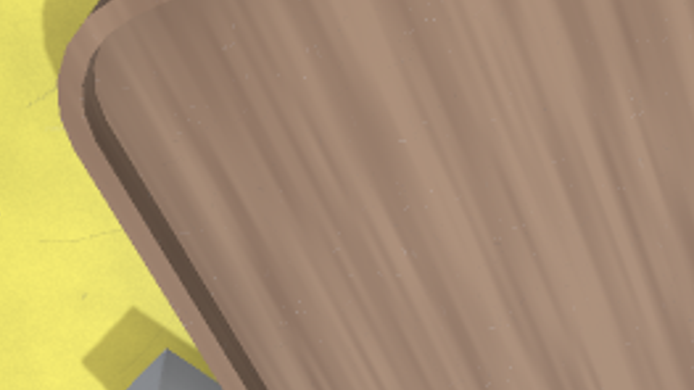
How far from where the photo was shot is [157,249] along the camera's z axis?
0.202 metres

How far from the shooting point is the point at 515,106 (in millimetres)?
204

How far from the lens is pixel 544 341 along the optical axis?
0.233 metres

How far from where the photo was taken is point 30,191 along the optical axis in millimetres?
210

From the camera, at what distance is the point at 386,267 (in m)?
0.221

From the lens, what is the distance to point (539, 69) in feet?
0.657

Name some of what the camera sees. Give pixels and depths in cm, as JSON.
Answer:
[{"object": "tray", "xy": [573, 201], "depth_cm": 21.5}]
